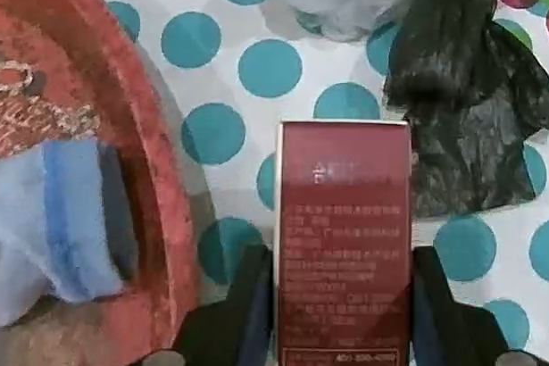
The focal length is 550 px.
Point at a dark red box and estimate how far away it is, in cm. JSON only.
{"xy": [344, 257], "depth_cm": 10.8}
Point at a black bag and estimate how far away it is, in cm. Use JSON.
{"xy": [464, 52], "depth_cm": 18.1}
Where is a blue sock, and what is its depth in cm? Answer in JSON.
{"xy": [0, 244], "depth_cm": 14.1}
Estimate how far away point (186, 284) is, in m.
0.147
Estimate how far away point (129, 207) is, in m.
0.186
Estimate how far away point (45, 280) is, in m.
0.151
